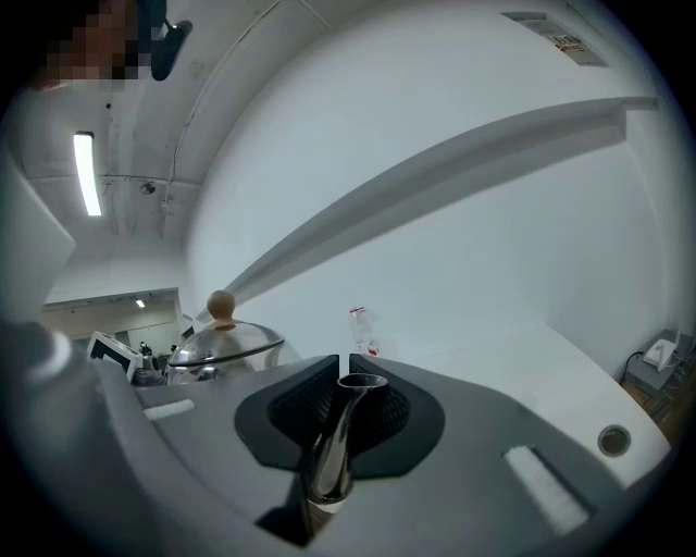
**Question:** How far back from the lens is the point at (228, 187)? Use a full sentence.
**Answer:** Seen from the camera, the point at (228, 187) lies at a depth of 1062 mm.

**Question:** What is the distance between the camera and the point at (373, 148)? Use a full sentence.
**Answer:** The point at (373, 148) lies at roughly 484 mm from the camera.

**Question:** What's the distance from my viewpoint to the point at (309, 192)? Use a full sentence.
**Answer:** The point at (309, 192) appears at a camera distance of 638 mm.

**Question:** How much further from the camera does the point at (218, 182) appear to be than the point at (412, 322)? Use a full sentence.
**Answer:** From the viewpoint, the point at (218, 182) is farther than the point at (412, 322) by approximately 583 mm.

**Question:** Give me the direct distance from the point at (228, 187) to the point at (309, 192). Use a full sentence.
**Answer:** The distance of the point at (228, 187) from the point at (309, 192) is about 979 mm.

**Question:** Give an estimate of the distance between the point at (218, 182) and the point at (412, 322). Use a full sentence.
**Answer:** The estimated distance from the point at (412, 322) to the point at (218, 182) is 1967 mm.

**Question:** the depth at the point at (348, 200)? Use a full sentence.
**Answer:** The point at (348, 200) sits 616 mm from the camera.

